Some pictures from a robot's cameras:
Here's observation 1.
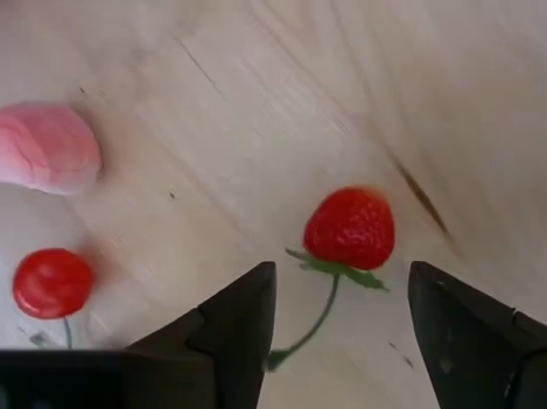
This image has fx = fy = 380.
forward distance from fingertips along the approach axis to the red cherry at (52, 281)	0.7 in
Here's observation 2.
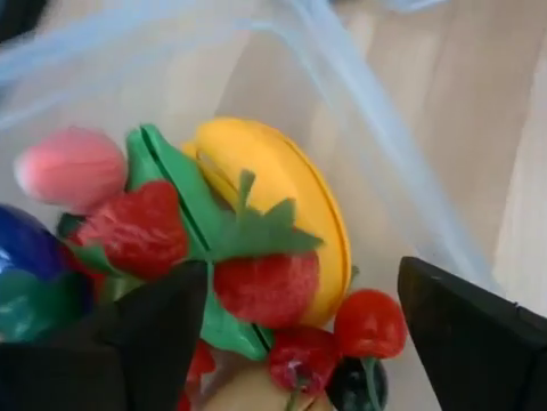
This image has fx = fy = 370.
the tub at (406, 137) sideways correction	Right by 2.0 in
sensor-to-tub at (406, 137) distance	6.7 in
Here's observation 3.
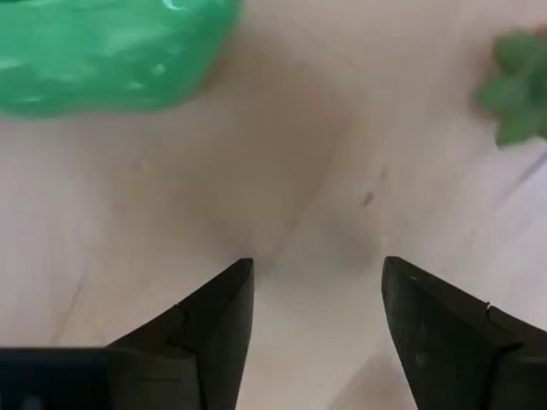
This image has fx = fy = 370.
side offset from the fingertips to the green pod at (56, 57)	Left by 2.0 in
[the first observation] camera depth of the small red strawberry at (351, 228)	3.9 in
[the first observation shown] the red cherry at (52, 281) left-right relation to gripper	Left
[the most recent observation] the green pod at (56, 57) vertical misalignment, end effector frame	Up by 2.3 in
